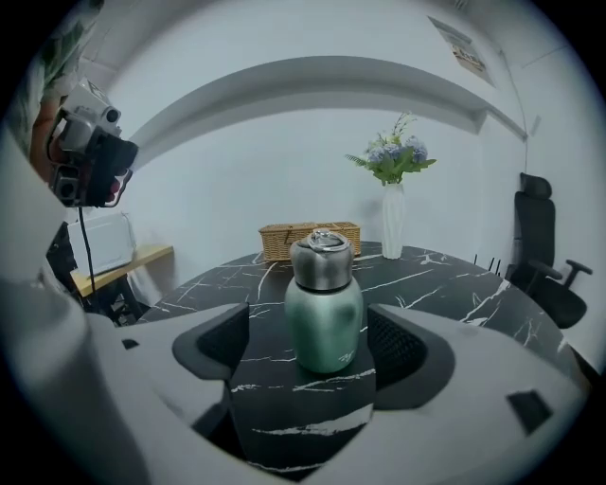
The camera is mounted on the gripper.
the wicker basket at (275,242) rearward offset from the travel cup at (323,327): 32.8 cm
the lid at (322,260) depth: 10.0 cm
the point at (246,118) distance from viewpoint: 55.5 cm
the wicker basket at (275,242) ↔ the lid at (322,260) distance: 34.6 cm
